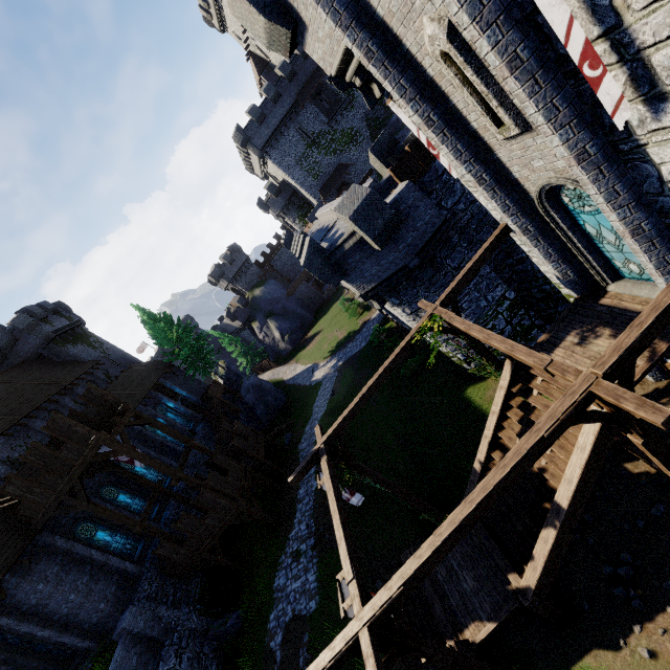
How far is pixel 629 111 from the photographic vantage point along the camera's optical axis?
514 centimetres

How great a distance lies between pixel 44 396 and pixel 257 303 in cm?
3177

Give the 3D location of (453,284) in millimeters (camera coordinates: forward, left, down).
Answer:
(10914, -3871, -1654)

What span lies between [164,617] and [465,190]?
25359 millimetres

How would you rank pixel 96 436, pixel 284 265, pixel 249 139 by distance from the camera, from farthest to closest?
pixel 284 265 → pixel 249 139 → pixel 96 436

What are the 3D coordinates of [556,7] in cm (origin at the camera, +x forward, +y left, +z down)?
(437, -289, -426)

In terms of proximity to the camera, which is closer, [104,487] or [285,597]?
[285,597]

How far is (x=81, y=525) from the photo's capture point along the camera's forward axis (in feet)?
64.1

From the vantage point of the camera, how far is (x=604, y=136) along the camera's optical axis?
18.7ft

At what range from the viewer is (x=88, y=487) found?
70.7 ft

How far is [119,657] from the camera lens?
15.2 metres

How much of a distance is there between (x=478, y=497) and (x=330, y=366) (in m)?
31.6

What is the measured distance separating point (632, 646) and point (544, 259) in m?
9.74

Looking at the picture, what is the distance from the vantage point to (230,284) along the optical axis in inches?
2244

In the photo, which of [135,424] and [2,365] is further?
[2,365]

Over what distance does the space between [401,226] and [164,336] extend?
1283 inches

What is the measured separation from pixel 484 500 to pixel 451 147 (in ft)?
25.7

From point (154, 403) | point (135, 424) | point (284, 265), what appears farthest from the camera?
point (284, 265)

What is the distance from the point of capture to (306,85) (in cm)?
4034

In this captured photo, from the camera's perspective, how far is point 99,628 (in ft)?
57.0

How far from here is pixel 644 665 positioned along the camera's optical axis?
7582mm

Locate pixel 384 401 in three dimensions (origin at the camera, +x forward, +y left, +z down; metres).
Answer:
(24.41, -3.62, 4.84)
